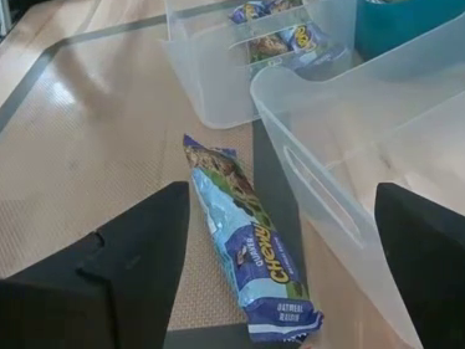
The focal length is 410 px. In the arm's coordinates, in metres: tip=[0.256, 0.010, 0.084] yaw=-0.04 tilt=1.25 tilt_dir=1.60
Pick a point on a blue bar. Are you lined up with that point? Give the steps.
Blue bar: pixel (250, 244)
Where the gripper would land if it went straight down: (316, 341)
Offset right in the image ≈ -0.024 m
Offset up in the image ≈ 0.041 m
Image right, in the arm's axes = (cos(yaw), sin(yaw)) = (cos(-0.04), sin(-0.04)) = (0.999, -0.040)
Image up, in the arm's axes = (-sin(yaw), cos(yaw)) = (0.040, 0.999)
Move = offset right × image right + offset up × image up = -0.024 × (0.999, -0.040) + 0.041 × (0.040, 0.999) = (-0.022, 0.042) m
Target = tip + move = (0.256, 0.010) + (-0.022, 0.042) = (0.234, 0.052) m
Length of the move = √((-0.022)² + 0.042²) = 0.047 m
Lined up (within 0.02 m)? 0.047 ≥ 0.02, so no
